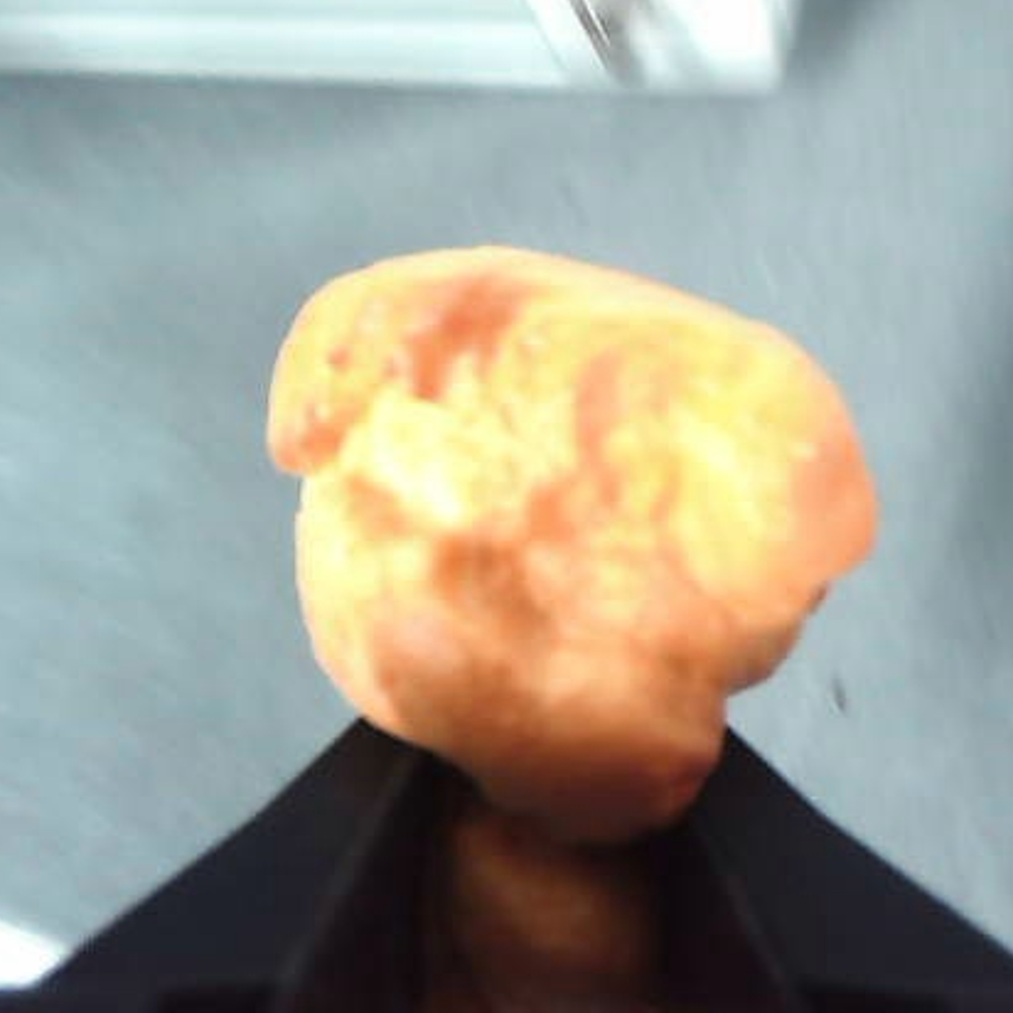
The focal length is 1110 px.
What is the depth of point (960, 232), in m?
0.303
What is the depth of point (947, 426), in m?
0.292
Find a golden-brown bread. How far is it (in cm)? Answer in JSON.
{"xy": [591, 485], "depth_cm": 8.1}
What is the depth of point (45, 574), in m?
0.381
